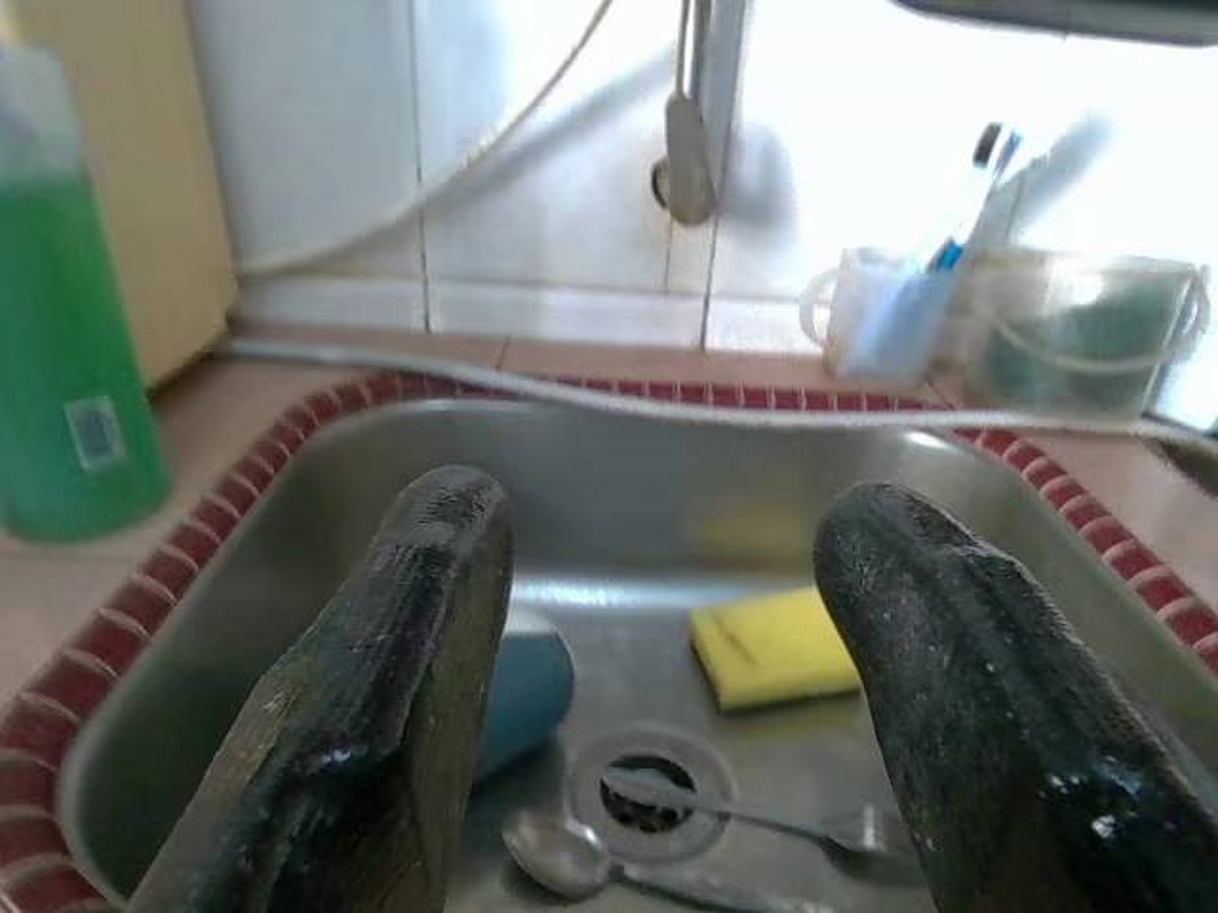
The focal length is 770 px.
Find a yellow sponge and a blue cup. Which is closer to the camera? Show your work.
Yellow sponge: pixel (771, 649), depth ≈ 45.6 cm
Blue cup: pixel (524, 695), depth ≈ 37.3 cm
Comparison: 37.3 < 45.6
Closer: blue cup
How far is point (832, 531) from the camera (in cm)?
10.1
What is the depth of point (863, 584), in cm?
9.1
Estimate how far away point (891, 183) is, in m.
0.477
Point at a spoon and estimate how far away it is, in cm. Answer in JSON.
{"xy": [573, 862], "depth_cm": 34.7}
